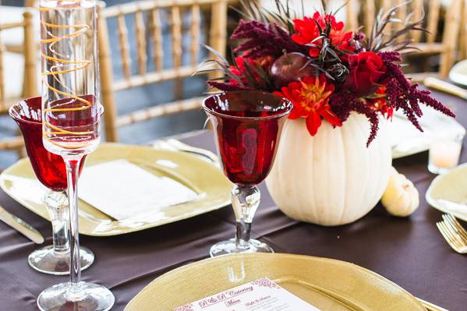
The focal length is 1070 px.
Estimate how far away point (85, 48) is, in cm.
102.6
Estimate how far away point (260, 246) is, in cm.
124.6
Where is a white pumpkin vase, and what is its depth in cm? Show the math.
Position in the image: (330, 171)
Opposite edges: (269, 192), (389, 151)
Span in pixels = √((389 - 269)² + (192 - 151)²) = 127 px
Physical span ≈ 15.3 cm
Distance from the camera = focal length × physical span / span in pixels = 1070 × 15.3 / 127 = 128.9 cm
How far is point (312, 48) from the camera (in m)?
1.237
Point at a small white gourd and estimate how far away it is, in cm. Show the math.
Position in the image: (400, 196)
Opposite edges: (394, 169), (404, 216)
Span in pixels = √((404 - 394)² + (216 - 169)²) = 48 px
Physical span ≈ 5.9 cm
Distance from the camera = focal length × physical span / span in pixels = 1070 × 5.9 / 48 = 131.5 cm
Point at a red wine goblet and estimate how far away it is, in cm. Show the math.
Position in the image: (53, 192)
Opposite edges: (28, 99), (65, 273)
Span in pixels = √((65 - 28)² + (273 - 99)²) = 178 px
Physical span ≈ 19.7 cm
Distance from the camera = focal length × physical span / span in pixels = 1070 × 19.7 / 178 = 118.4 cm
